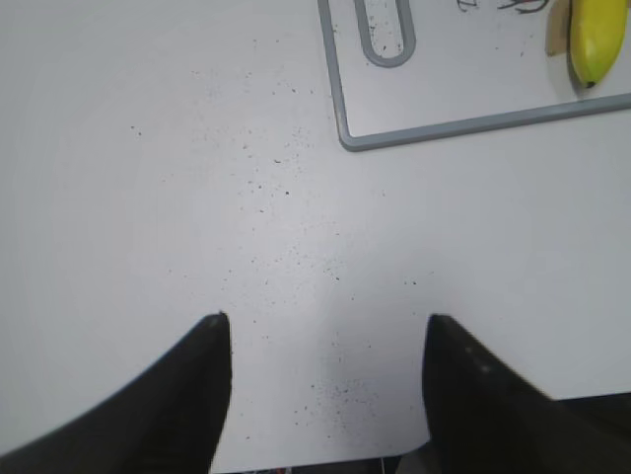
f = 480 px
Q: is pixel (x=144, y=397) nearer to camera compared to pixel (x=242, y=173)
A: yes
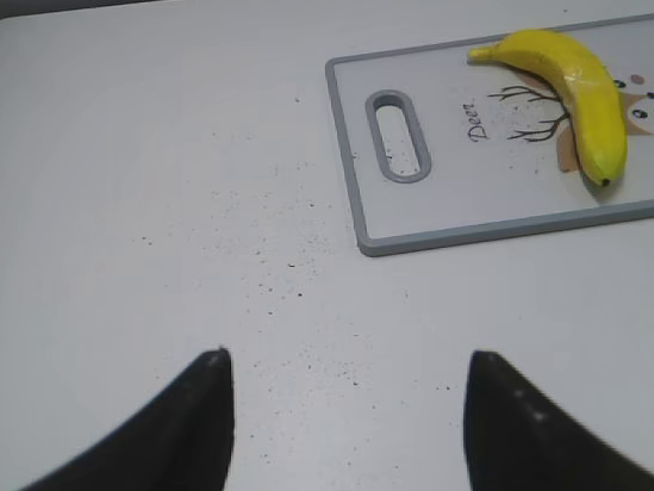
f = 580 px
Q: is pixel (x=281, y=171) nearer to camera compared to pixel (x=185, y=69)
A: yes
